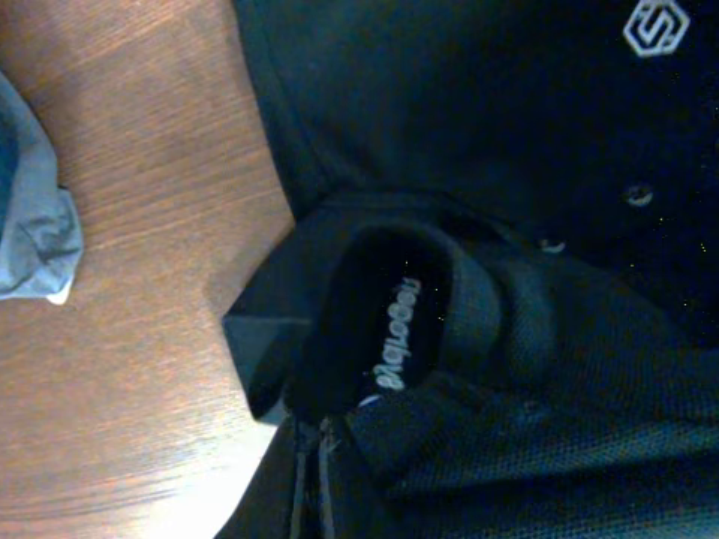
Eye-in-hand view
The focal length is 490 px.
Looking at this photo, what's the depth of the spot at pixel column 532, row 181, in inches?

9.5 inches

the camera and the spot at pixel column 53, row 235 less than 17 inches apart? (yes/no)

yes

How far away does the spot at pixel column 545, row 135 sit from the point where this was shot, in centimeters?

23.4 centimeters

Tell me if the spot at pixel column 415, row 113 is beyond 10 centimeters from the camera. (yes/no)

yes

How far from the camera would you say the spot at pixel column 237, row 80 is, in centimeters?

25.2 centimeters

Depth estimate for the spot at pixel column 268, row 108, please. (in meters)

0.247 meters

